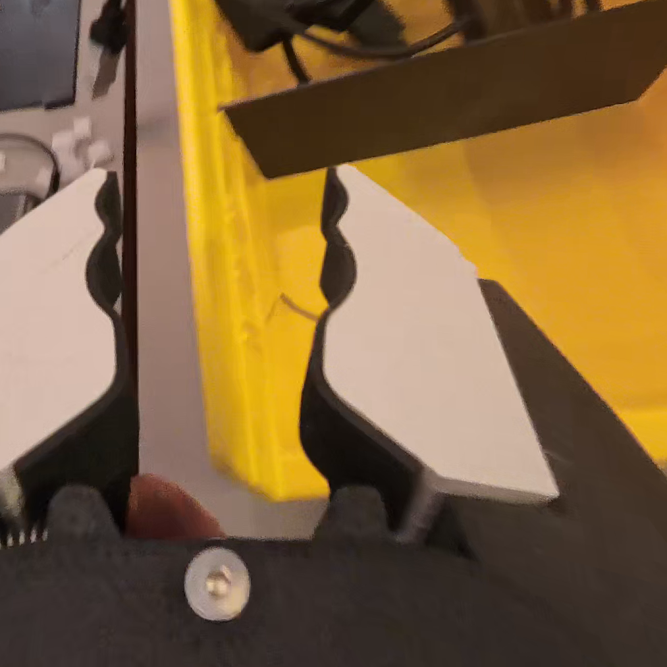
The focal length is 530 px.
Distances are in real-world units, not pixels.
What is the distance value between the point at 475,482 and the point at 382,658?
24mm

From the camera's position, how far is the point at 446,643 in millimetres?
55

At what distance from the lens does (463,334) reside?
8.8cm

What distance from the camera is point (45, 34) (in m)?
0.320

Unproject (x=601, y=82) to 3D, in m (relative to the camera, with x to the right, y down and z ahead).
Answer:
(0.116, -0.114, 0.246)

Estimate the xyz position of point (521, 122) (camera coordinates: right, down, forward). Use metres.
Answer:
(0.089, -0.105, 0.266)

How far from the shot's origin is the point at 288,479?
0.209 metres

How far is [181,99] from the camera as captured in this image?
0.180 metres

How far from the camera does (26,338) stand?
7.3cm

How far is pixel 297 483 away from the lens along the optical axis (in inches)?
8.11

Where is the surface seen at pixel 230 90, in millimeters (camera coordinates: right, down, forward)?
(-49, -117, 232)

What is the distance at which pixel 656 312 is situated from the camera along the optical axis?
25.6cm

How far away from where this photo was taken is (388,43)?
246mm
